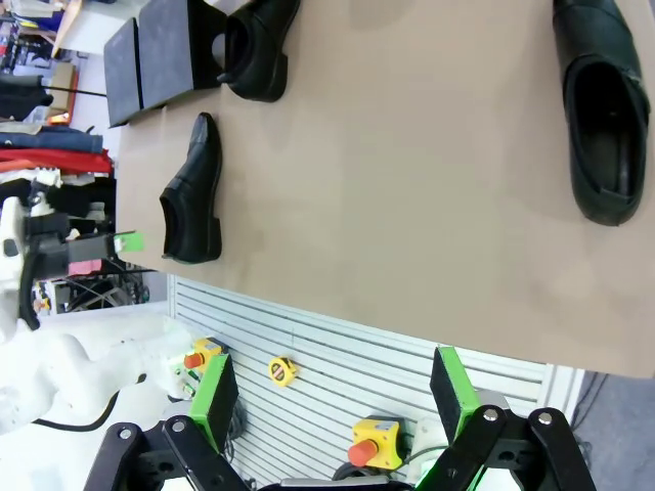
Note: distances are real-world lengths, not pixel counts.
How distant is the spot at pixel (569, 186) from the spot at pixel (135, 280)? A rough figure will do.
3.43 m
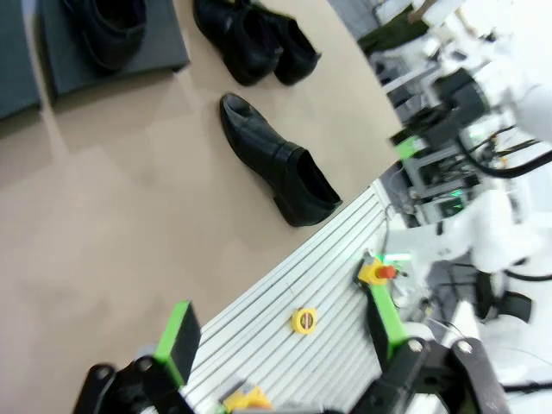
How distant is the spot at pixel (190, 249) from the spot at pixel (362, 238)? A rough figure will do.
0.59 m
